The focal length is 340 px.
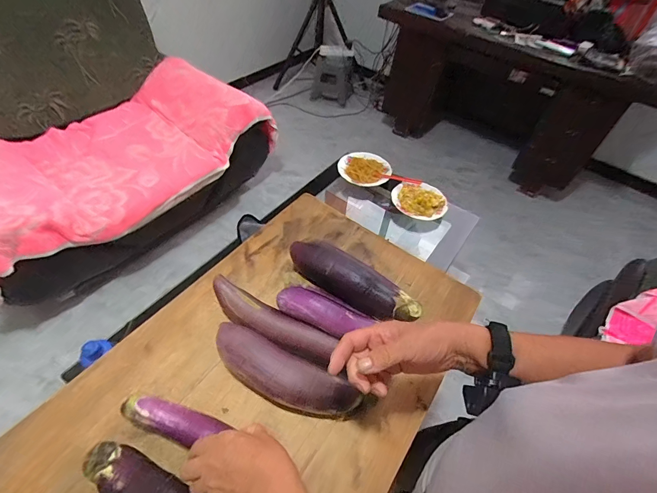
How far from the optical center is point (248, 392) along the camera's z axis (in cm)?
49.4

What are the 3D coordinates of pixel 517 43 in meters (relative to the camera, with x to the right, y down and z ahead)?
(0.999, -1.077, 1.800)

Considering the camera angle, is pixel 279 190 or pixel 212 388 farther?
pixel 279 190

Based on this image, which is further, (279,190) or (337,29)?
(337,29)

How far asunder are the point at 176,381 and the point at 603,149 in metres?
2.453

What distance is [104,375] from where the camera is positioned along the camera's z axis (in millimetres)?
488

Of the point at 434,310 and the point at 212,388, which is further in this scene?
the point at 434,310

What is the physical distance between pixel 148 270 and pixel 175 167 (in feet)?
1.501

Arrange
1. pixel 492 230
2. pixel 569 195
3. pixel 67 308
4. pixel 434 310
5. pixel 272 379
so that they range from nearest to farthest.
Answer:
pixel 272 379 → pixel 434 310 → pixel 67 308 → pixel 492 230 → pixel 569 195

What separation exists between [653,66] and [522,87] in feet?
2.025

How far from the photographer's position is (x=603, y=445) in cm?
20.1

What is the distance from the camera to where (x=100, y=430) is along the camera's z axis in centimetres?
44.8

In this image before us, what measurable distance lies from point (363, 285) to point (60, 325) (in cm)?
136.7

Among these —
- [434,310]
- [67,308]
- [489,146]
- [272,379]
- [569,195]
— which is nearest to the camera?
[272,379]

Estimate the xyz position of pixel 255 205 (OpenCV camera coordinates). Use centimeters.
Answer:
(-40.3, -22.9, 188.3)

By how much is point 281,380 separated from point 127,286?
1.229m

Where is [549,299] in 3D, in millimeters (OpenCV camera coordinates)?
(1028, 247, 1584)

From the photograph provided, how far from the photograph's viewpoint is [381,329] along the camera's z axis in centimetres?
37.9

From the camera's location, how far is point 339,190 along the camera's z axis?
133.5 cm

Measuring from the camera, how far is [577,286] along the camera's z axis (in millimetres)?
1610

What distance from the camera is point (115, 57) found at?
1478 mm

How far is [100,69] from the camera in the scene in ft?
4.740

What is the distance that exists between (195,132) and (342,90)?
1360 millimetres
